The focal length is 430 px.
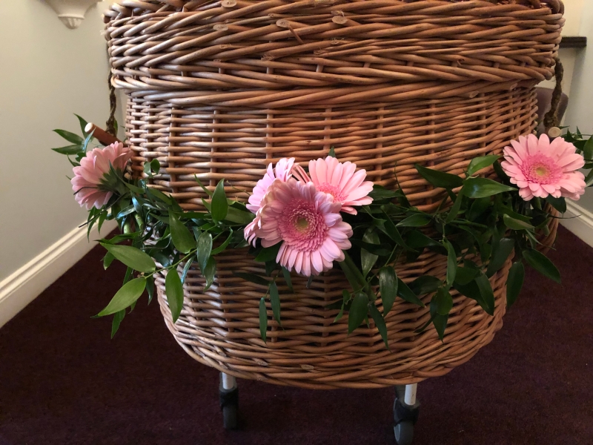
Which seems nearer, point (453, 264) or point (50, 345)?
point (453, 264)

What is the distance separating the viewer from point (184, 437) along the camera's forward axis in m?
0.77

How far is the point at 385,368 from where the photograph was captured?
0.48m

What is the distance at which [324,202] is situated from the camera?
0.33m

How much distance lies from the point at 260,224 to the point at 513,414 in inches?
29.2

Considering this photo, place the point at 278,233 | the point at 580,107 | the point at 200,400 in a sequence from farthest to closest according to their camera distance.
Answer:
the point at 580,107 > the point at 200,400 > the point at 278,233

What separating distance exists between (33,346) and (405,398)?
2.76ft

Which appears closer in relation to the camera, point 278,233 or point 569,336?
point 278,233

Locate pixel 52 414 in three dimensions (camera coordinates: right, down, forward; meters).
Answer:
(-0.46, 0.36, 0.81)

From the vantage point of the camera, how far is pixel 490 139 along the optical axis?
43cm

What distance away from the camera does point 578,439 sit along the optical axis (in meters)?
0.76

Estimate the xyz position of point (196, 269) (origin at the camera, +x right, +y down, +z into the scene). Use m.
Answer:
(-0.11, 0.05, 0.46)

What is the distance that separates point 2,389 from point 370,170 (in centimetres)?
91

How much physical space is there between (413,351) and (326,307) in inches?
5.1

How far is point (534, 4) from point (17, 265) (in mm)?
1269

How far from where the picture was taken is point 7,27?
107 cm

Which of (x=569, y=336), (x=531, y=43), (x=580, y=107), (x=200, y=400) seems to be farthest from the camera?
(x=580, y=107)

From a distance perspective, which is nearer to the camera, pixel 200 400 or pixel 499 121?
pixel 499 121

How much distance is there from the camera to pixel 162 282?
1.70ft

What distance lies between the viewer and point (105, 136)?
1.67 feet

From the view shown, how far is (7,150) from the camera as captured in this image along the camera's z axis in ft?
3.59

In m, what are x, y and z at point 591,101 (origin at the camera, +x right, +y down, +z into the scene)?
(0.97, -0.40, 1.41)

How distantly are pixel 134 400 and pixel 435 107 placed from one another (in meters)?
0.78
